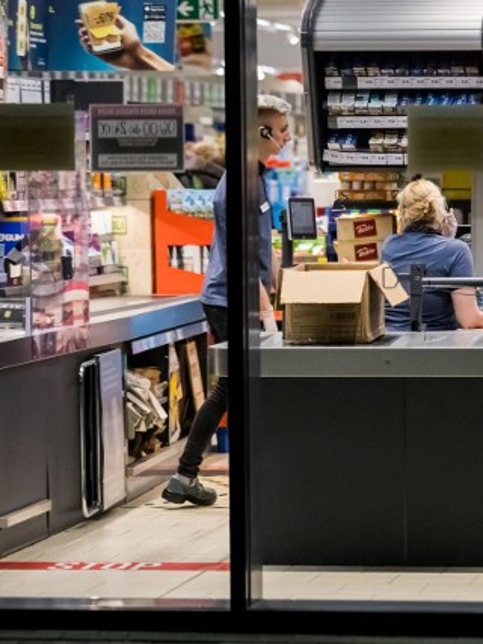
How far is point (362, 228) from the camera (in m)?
13.997
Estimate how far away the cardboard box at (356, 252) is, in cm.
1398.4
